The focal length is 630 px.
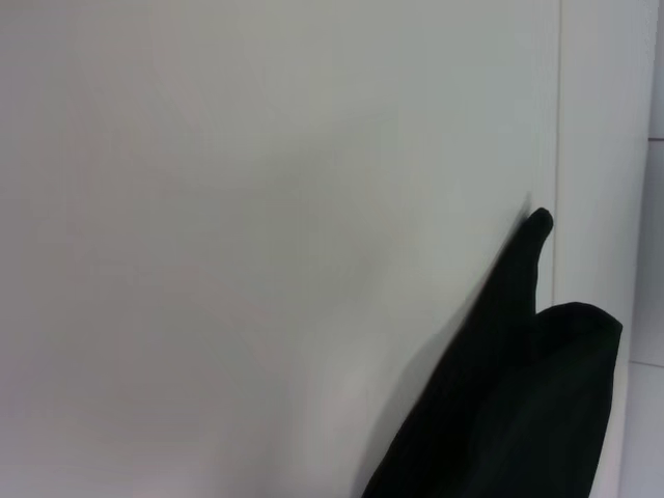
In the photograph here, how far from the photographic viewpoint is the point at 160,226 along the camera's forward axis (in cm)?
10.3

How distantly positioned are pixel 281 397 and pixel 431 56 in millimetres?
116

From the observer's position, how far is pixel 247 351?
12.8cm

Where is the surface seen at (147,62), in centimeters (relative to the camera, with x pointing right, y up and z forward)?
(-2.7, 2.9, 9.7)

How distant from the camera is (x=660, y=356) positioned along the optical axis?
101.2 cm

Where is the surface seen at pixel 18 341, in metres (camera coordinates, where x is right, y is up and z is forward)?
(-0.040, -0.012, 0.083)

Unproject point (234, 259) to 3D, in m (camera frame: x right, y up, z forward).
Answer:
(-0.017, -0.001, 0.121)

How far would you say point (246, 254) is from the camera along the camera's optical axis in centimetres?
12.4

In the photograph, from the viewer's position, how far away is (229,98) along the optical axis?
4.51 inches

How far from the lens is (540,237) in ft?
1.037

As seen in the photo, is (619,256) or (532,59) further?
(619,256)

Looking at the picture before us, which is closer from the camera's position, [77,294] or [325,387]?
[77,294]

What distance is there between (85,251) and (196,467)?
0.049m

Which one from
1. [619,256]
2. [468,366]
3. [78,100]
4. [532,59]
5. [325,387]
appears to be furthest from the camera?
[619,256]

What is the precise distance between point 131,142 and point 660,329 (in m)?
1.066

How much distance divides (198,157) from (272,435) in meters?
0.065

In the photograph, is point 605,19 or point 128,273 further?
point 605,19

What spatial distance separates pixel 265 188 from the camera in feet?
0.416

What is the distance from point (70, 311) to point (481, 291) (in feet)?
0.695

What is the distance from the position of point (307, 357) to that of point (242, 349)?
0.027m

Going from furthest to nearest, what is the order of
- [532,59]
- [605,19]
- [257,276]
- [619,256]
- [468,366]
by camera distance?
[619,256], [605,19], [532,59], [468,366], [257,276]

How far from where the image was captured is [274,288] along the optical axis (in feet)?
0.439

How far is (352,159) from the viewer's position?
0.519ft
